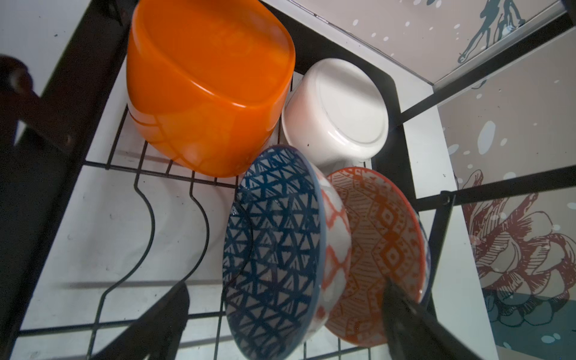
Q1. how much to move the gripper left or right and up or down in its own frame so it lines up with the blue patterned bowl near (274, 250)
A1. left: 0.3 in; down: 1.8 in

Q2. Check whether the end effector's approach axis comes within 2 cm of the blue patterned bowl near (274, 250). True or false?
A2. false

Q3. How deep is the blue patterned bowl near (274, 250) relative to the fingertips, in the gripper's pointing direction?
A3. 2.7 in

